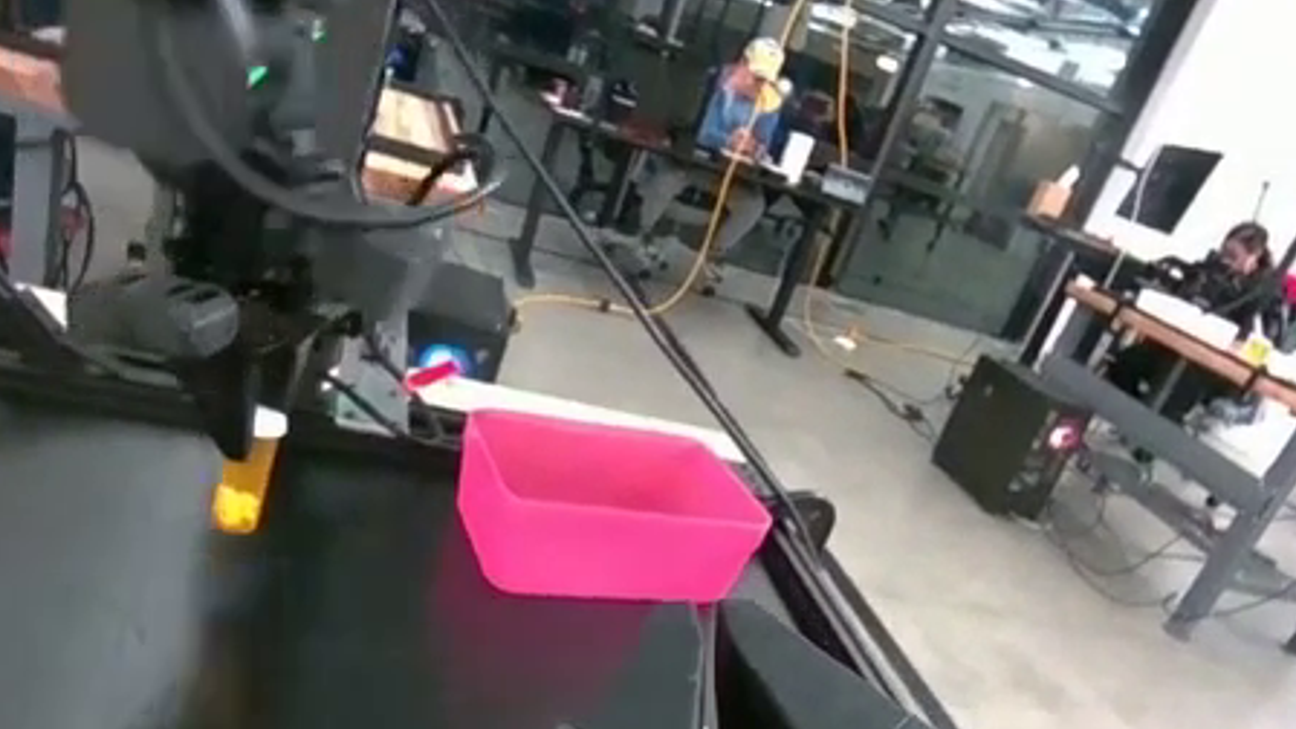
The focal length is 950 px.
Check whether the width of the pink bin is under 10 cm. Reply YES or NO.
NO

